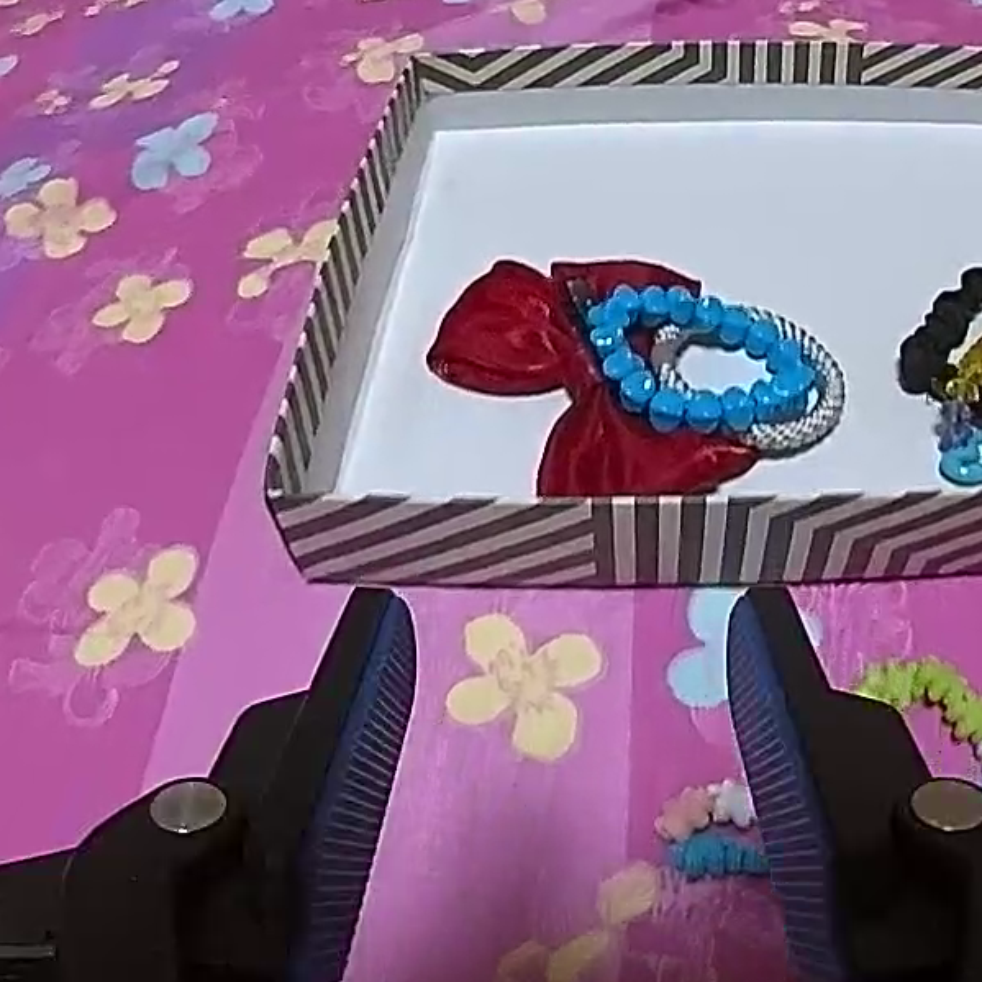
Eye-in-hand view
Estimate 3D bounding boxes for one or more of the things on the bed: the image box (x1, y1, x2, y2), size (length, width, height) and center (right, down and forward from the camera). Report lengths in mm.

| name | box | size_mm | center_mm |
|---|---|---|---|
| colorful beaded bracelet | [584, 285, 844, 456] | [67, 52, 29] | [61, -32, 267] |

